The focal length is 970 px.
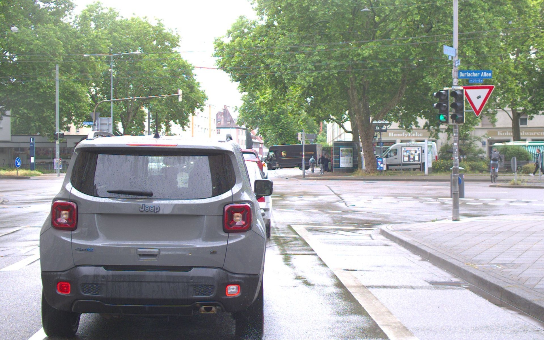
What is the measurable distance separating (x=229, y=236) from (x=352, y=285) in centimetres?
483

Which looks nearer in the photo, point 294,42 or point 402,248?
point 402,248

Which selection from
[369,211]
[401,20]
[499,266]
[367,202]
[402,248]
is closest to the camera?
[499,266]

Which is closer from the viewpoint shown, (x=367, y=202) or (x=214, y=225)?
(x=214, y=225)

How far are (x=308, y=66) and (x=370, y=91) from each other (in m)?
15.6

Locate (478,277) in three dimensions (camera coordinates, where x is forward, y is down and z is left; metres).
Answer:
(12.00, 1.37, -2.58)

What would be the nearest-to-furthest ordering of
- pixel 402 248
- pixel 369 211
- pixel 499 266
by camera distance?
pixel 499 266, pixel 402 248, pixel 369 211

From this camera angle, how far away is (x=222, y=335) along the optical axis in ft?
23.4

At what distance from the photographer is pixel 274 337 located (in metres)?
8.25

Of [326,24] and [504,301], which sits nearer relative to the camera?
[504,301]

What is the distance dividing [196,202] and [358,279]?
5606 mm

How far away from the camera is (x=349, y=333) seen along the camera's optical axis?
849cm

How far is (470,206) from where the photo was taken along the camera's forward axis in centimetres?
2872

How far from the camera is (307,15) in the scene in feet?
208

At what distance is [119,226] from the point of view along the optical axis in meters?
7.07

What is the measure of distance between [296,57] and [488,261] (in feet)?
171

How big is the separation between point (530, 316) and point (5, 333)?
4985 mm

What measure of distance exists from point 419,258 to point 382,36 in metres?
63.1

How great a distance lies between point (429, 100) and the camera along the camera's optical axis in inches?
2969

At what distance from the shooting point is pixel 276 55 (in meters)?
66.4

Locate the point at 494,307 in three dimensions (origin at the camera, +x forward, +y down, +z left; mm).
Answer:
(10131, 1461, -2342)

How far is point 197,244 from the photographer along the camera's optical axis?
7.05 metres

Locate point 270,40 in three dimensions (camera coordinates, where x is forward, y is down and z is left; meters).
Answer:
(68.69, -8.88, -0.01)
